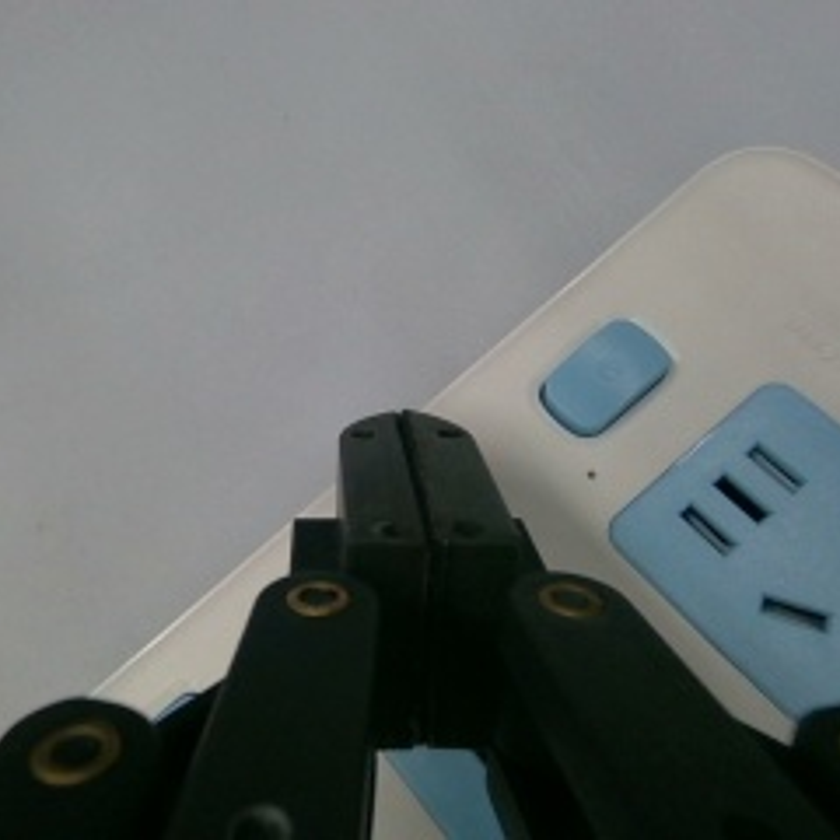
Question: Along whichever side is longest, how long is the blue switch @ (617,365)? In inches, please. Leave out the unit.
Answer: 0.7

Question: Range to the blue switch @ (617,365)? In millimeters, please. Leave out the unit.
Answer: 112

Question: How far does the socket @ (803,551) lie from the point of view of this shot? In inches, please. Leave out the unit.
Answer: 3.9

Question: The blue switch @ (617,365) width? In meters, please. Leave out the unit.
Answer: 0.011

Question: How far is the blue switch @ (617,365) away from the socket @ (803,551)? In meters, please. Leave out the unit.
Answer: 0.034

